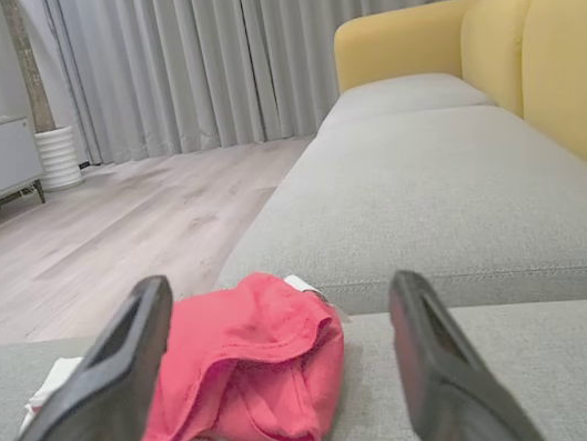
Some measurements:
Q: Which is more close to camera, point (578, 231) or point (254, 127)?
A: point (578, 231)
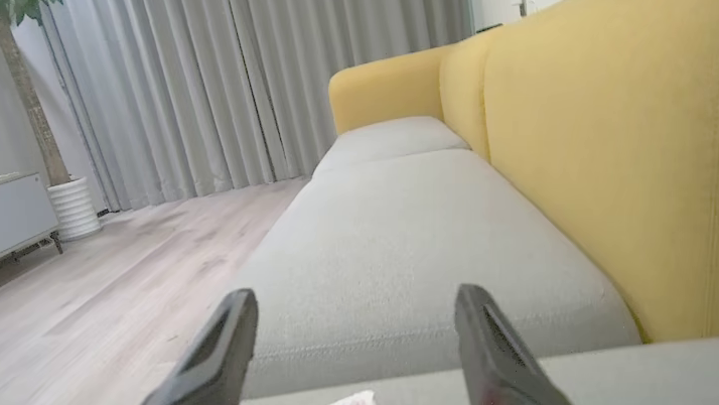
Q: Which is more close to camera, point (592, 1) or point (643, 252)?
A: point (643, 252)
